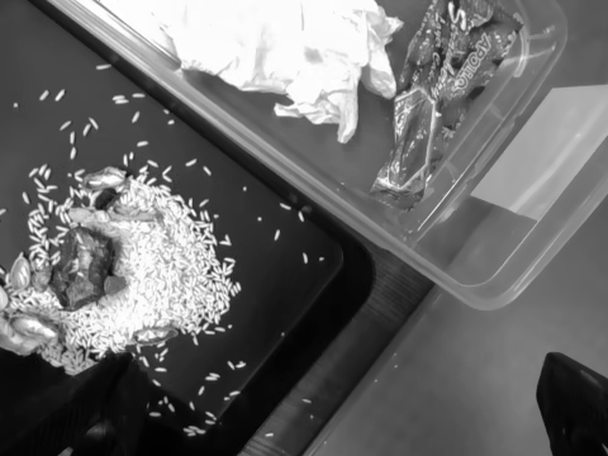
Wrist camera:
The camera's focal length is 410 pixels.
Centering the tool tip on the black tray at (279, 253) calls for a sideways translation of 38mm to the left.
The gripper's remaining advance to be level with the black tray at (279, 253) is 159mm.
